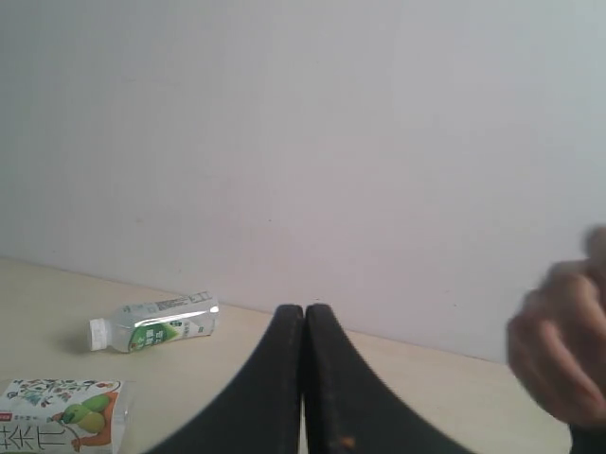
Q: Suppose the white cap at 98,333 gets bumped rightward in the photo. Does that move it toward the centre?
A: Yes
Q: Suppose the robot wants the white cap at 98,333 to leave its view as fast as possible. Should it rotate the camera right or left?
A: Right
